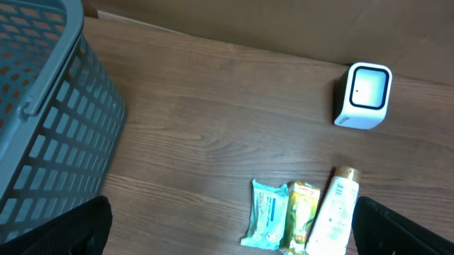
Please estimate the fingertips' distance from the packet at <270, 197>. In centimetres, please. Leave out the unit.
37.5

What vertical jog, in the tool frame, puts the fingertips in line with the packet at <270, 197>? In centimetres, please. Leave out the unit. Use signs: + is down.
24.5

